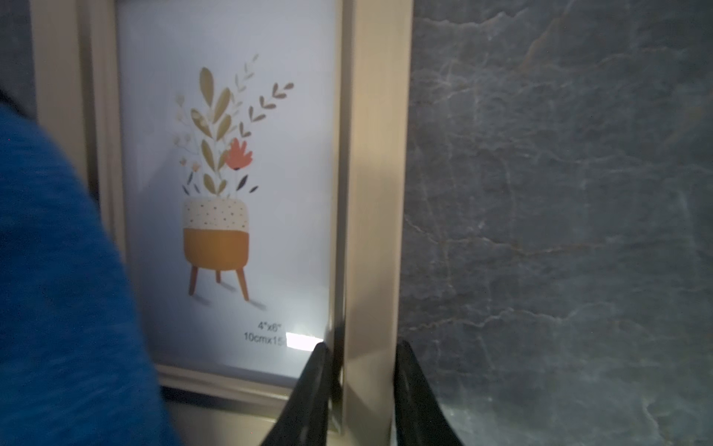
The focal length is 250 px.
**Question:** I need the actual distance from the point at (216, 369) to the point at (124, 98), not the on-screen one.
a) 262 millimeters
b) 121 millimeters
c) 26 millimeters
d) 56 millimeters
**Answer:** b)

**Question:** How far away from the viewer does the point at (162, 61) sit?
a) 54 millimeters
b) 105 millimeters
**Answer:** b)

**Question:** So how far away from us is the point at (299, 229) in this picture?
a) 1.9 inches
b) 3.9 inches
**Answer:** b)

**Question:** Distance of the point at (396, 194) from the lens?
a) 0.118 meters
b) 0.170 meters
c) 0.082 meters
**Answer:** c)

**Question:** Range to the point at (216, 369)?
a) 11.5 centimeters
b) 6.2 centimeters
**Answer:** a)

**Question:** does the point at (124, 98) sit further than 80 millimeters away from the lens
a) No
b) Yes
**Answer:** b)

